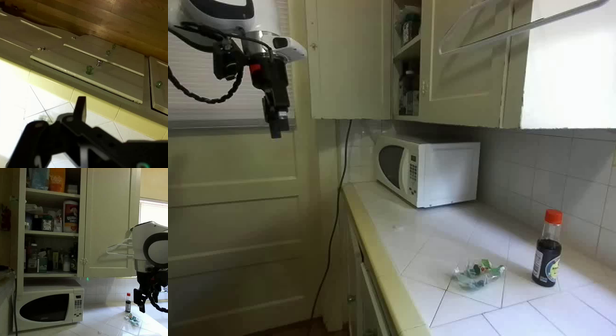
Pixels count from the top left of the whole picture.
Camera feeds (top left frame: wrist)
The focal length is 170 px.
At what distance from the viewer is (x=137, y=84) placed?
28.69 inches

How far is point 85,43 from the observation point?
1.065 metres

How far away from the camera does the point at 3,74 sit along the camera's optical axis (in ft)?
2.035

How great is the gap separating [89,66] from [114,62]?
0.244m

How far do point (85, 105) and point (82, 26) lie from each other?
1.286 m

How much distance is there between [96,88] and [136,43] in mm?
807

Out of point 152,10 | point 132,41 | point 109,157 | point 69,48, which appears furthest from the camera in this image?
point 132,41

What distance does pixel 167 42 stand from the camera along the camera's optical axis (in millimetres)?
1186

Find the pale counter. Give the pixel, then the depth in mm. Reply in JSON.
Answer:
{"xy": [57, 110], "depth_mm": 600}

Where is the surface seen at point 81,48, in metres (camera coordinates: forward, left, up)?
(0.946, 0.011, 0.197)

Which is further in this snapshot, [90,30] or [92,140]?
[90,30]

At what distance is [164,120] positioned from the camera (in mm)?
523

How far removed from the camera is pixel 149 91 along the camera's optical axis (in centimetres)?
71.3

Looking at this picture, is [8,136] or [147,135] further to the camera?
[8,136]

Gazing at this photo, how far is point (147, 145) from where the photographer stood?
91 mm

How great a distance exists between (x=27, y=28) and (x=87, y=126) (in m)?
1.008

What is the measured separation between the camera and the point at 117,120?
52.8 centimetres

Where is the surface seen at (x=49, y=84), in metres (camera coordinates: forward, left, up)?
(0.570, 0.111, -0.003)
